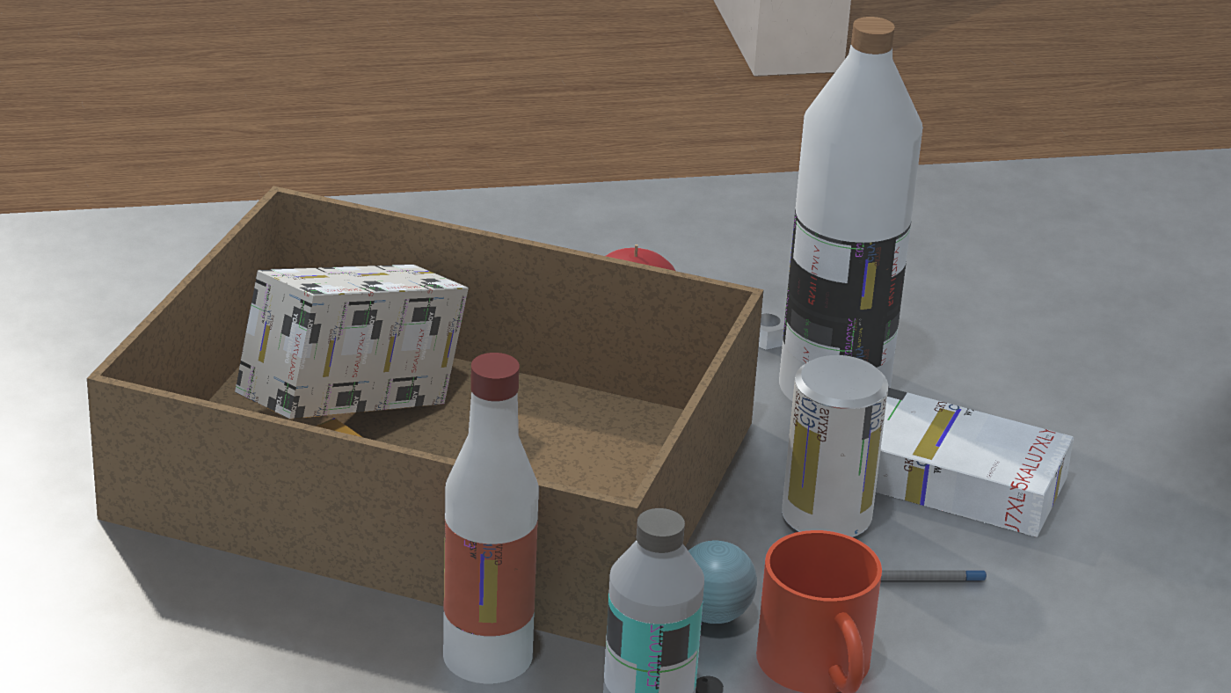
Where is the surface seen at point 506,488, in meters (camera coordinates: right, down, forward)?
(-0.069, 0.090, 1.623)

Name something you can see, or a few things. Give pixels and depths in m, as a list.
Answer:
- ball (724, 580): 1.729 m

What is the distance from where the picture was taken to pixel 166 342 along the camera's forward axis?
186.6 cm

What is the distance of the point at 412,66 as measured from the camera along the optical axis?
4521 mm

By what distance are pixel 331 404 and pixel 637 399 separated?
255 mm

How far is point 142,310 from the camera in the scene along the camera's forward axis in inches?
81.59

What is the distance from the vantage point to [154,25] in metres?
4.613

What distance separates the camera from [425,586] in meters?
1.762

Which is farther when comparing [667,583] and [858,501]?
[858,501]

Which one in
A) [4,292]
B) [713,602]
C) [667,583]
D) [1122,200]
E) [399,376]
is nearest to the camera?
[667,583]

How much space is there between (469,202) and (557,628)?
0.604 metres

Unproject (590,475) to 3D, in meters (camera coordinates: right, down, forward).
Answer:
(-0.019, 0.095, 1.901)

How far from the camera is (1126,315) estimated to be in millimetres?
2138

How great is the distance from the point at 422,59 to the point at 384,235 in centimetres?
259.4

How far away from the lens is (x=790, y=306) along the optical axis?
197.5 cm

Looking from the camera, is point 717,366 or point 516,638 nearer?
point 516,638

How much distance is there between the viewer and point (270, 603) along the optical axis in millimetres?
1760

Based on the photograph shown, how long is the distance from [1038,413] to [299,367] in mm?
584
